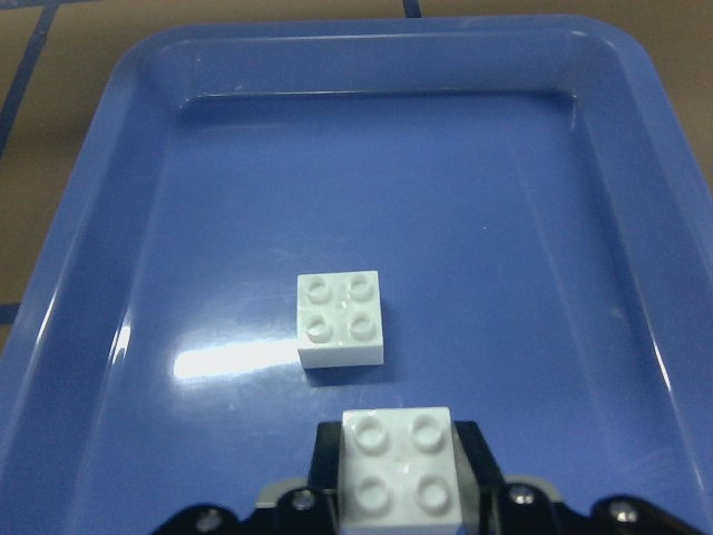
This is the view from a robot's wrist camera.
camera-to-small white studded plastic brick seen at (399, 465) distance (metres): 0.14
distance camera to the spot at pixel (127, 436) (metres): 0.19
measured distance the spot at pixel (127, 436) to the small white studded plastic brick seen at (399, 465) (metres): 0.11
